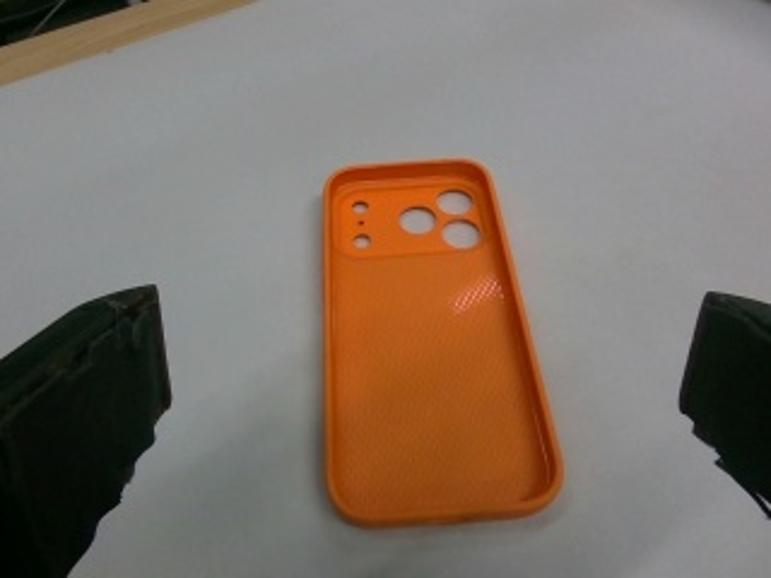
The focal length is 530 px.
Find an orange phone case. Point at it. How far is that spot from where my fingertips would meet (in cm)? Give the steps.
Where the fingertips would meet: pixel (420, 324), depth ≈ 11.4 cm
Orange phone case: pixel (442, 439), depth ≈ 17.8 cm
Ahead = object depth − fingertip depth = 17.8 − 11.4 = 6.4 cm
Right of the fingertips ≈ 1.3 cm
Down from the fingertips ≈ 4.3 cm
Straight-line distance = √(ahead² + right² + down²) = √(6.4² + 1.3² + 4.3²) = 7.8 cm
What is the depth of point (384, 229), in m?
0.23
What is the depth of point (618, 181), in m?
0.25
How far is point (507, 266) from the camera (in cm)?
21.4
